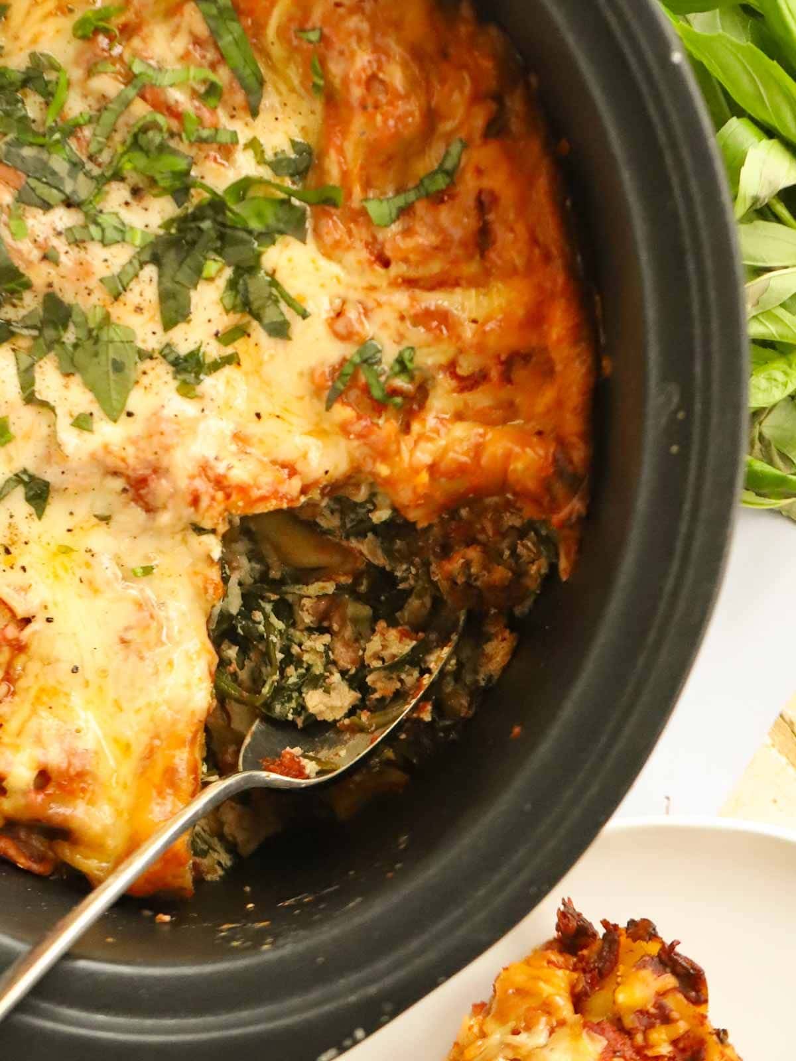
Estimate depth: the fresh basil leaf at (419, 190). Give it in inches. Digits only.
14.7
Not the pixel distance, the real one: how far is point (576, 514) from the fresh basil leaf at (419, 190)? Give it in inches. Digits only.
3.3
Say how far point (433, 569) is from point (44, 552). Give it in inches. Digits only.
3.9
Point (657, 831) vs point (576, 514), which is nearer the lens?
point (576, 514)
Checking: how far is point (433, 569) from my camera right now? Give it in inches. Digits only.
16.2
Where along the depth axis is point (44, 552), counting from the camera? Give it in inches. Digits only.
14.5
